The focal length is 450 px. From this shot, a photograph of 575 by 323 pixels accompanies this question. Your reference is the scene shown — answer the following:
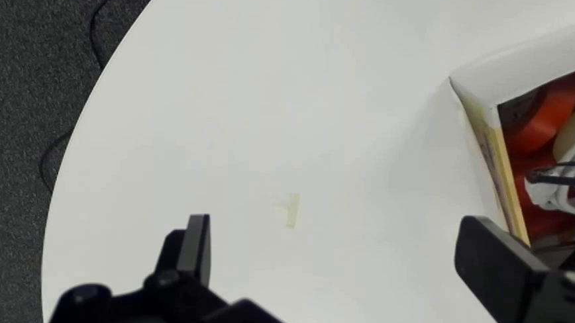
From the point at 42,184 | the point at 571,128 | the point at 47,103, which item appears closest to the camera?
the point at 571,128

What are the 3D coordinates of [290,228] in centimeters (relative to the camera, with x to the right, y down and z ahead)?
(0.2, 6.4, 43.3)

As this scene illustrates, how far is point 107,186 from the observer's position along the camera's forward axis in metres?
0.436

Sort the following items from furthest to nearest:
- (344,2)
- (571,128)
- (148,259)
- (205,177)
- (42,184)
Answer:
(42,184) → (148,259) → (205,177) → (344,2) → (571,128)

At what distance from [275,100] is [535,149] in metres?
0.194

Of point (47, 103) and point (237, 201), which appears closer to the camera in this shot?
point (237, 201)

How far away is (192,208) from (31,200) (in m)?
1.146

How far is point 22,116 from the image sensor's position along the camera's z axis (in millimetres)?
1232

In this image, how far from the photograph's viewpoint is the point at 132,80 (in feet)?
1.295

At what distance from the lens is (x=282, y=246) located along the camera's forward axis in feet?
1.448

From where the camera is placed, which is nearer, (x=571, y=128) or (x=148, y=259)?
(x=571, y=128)

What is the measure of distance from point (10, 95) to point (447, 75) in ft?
4.056

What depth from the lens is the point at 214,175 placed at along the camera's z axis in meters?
0.420

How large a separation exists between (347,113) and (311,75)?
0.045 metres

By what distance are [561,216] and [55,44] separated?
1187 mm

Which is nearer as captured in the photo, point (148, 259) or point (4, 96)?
point (148, 259)

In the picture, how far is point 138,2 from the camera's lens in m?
1.088

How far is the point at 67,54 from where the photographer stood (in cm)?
115.4

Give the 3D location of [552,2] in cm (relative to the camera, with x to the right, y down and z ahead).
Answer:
(18.7, -11.3, 34.8)

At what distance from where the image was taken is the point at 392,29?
1.191 ft

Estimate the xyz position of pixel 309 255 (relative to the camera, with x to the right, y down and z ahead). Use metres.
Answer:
(0.021, 0.092, 0.442)

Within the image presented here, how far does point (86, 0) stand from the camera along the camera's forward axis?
1099 millimetres

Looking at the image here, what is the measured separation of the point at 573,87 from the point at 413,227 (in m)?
0.167
